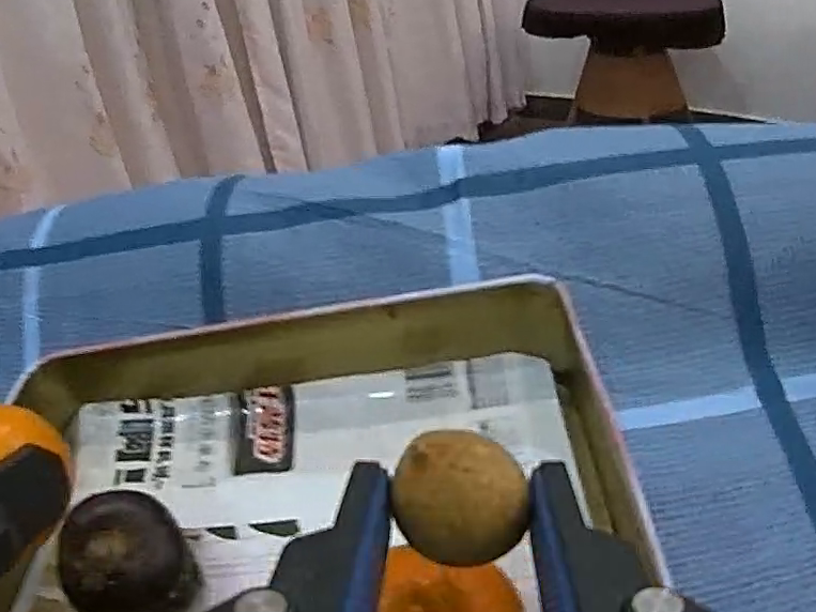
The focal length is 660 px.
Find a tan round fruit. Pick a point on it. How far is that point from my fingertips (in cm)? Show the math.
Where the fingertips would meet: at (457, 499), depth ≈ 12.9 cm
Tan round fruit: at (458, 491), depth ≈ 11.1 cm
Ahead = object depth - fingertip depth = 11.1 - 12.9 = -1.8 cm
Right of the fingertips ≈ 0.0 cm
Down from the fingertips ≈ -0.7 cm
Total distance = √(ahead² + right² + down²) = √((-1.8)² + 0.0² + (-0.7)²) = 1.9 cm
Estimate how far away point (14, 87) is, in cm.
94.5
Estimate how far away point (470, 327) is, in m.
0.23
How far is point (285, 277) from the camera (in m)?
0.26
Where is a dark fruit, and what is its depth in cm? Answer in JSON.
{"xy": [125, 564], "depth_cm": 16.2}
